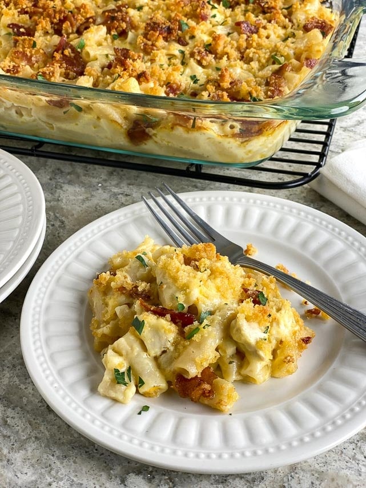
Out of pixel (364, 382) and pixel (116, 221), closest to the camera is pixel (364, 382).
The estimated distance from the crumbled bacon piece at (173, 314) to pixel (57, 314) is 85 millimetres.
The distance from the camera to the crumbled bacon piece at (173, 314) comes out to 545 millimetres.
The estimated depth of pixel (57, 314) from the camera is 586 millimetres.
